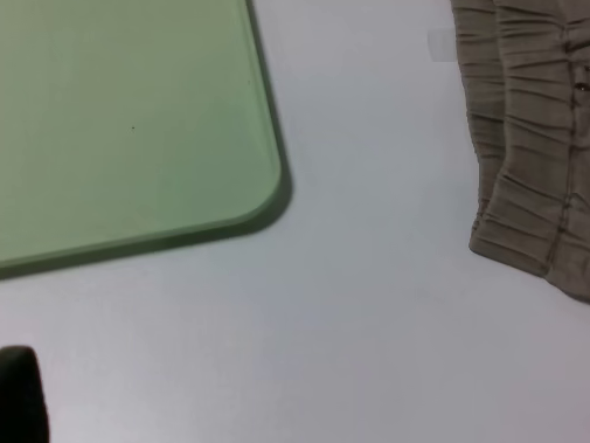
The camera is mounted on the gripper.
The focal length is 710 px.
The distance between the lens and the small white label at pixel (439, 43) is 469 millimetres.
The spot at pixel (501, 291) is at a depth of 379 millimetres.
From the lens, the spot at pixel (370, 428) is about 346 millimetres away.
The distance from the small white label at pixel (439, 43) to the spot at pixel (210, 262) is 214 millimetres.
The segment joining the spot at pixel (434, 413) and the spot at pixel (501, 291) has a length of 77 millimetres.
